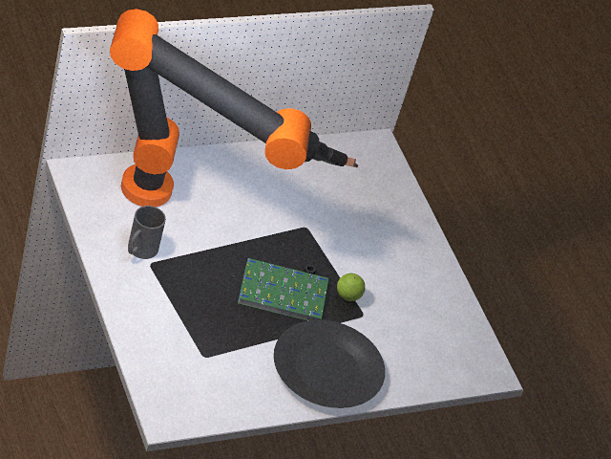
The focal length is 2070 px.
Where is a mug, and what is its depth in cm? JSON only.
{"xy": [146, 232], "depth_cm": 493.1}
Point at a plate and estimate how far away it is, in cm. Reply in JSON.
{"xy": [329, 363], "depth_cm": 488.4}
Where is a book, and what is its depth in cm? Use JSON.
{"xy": [283, 291], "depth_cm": 499.0}
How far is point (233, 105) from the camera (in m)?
4.809
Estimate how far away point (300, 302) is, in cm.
497.6
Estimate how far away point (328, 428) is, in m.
5.885
